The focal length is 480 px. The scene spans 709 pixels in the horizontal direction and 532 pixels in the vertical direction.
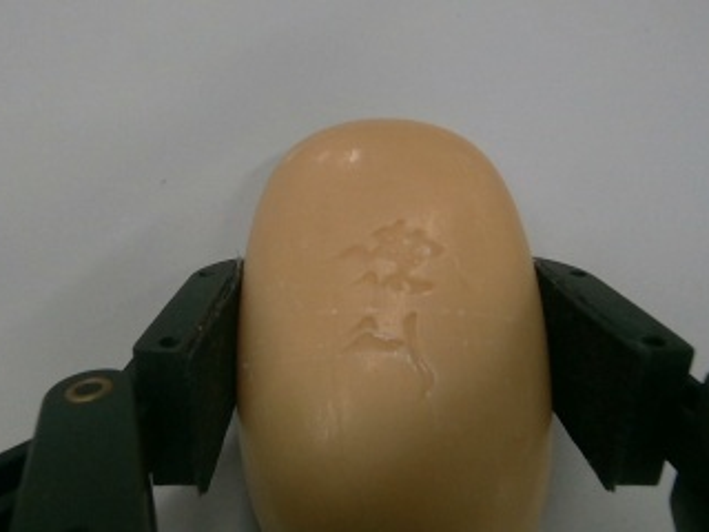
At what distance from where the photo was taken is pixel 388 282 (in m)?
0.076

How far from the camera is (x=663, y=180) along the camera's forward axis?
125 millimetres

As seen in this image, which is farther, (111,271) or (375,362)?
(111,271)

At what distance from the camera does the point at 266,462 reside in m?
0.071

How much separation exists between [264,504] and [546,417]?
47 millimetres

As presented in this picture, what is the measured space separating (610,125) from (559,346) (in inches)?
3.03

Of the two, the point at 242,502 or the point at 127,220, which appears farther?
the point at 127,220

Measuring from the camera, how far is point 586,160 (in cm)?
12.6

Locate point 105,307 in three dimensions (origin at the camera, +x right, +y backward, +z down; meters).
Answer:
(-0.057, -0.108, 0.009)

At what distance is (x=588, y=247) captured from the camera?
0.117 meters

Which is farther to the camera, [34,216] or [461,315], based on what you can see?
[34,216]

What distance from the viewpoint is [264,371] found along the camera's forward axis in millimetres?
75

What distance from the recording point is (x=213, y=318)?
75 millimetres

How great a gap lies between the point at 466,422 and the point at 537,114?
0.310ft

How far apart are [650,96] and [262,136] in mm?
107

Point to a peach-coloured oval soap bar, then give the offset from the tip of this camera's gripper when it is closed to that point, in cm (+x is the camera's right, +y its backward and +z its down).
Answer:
(391, 333), offset (0.1, 4.1, 0.3)

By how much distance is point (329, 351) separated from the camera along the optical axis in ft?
0.237

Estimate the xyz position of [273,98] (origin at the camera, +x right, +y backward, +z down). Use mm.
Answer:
(-22, -131, -46)
